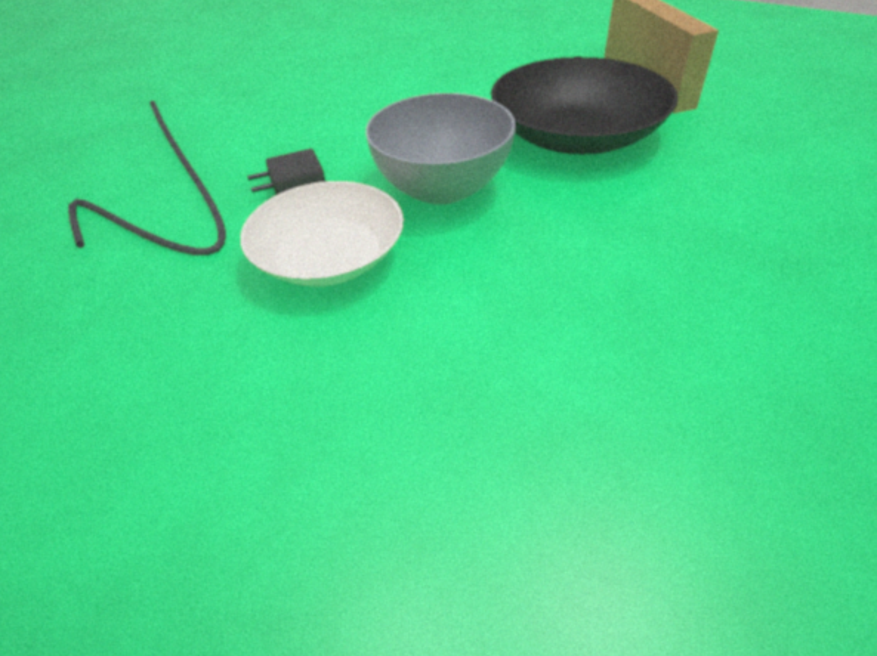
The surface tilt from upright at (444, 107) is 9°.
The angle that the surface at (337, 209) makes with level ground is 46°.
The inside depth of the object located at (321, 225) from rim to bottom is 2.0 cm.
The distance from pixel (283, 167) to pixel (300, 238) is 7.8 cm.
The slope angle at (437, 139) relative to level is 54°.
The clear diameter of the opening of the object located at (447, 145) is 10.1 cm.
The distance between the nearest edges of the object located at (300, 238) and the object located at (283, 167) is 3.1 cm.
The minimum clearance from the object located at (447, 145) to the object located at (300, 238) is 1.1 cm.
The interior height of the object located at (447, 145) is 4.9 cm.
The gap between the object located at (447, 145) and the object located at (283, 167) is 4.4 cm.
